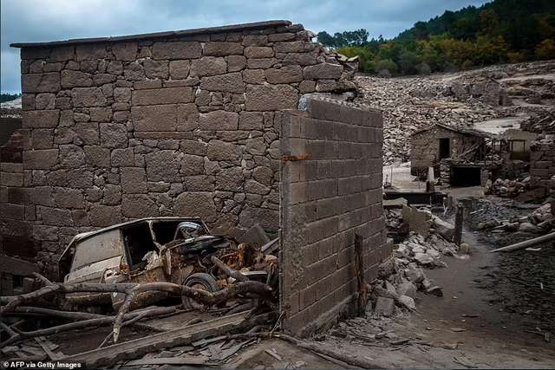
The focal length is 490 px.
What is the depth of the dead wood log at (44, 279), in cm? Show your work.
Edges: (33, 272), (51, 285)
Actual size: about 25.0 cm
Apparent size = sqrt((51 - 33)^2 + (285 - 272)^2) = 22 px
Depth = focal length * actual size / apparent size = 490 * 25.0 / 22 = 556.8 cm
